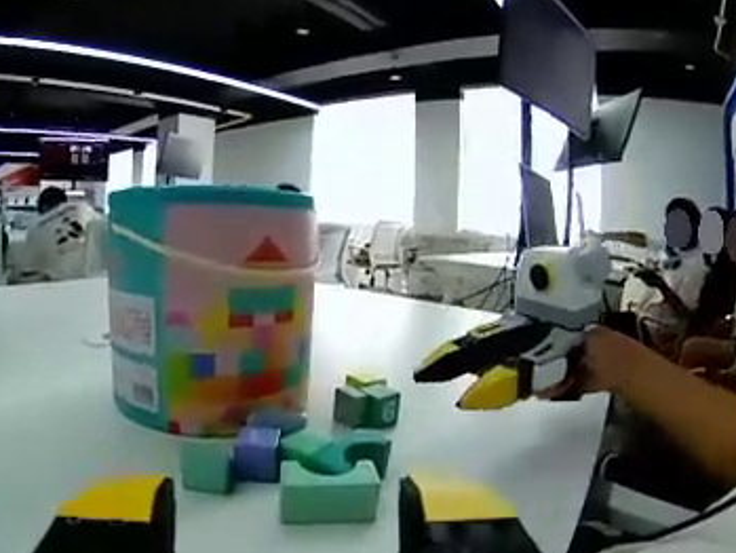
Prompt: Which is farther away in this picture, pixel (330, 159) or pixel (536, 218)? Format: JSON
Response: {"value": "pixel (330, 159)"}

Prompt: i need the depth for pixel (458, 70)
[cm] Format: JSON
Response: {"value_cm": 488}

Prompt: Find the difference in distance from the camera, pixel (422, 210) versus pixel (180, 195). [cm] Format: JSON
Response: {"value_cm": 487}

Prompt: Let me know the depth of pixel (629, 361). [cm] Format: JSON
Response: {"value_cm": 38}

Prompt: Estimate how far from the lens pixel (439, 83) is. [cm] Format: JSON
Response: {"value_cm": 510}

